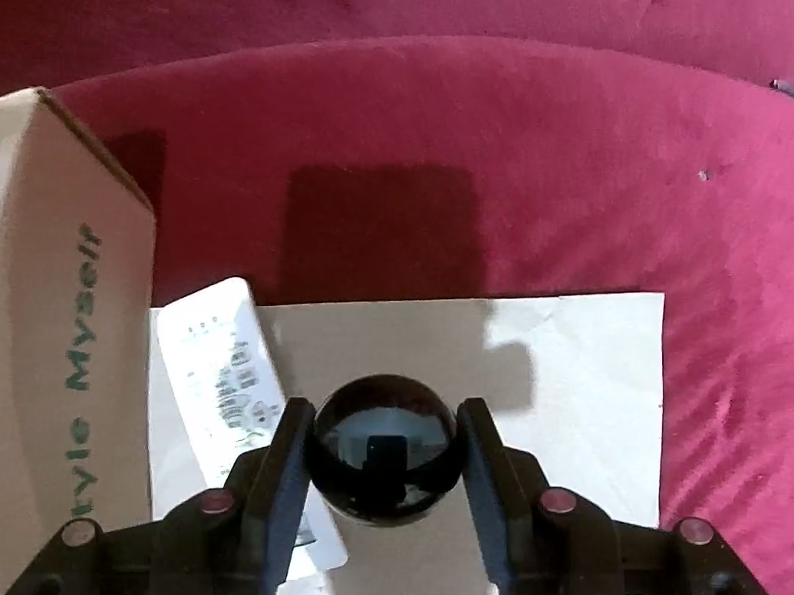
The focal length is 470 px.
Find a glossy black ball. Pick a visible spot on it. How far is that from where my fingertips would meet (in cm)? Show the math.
Where the fingertips would meet: pixel (391, 417), depth ≈ 12.9 cm
Glossy black ball: pixel (386, 461), depth ≈ 9.7 cm
Forward = object depth - fingertip depth = 9.7 - 12.9 = -3.2 cm
Right of the fingertips ≈ -0.1 cm
Down from the fingertips ≈ 0.1 cm
Total distance = √(forward² + right² + down²) = √((-3.2)² + (-0.1)² + 0.1²) = 3.2 cm
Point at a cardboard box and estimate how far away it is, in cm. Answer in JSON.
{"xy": [37, 296], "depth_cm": 12.8}
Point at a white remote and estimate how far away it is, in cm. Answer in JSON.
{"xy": [232, 365], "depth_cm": 19.0}
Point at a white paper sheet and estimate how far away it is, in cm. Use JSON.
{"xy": [581, 373], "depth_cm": 20.4}
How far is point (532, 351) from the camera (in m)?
0.207
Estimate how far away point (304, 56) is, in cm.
26.9
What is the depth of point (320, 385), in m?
0.208
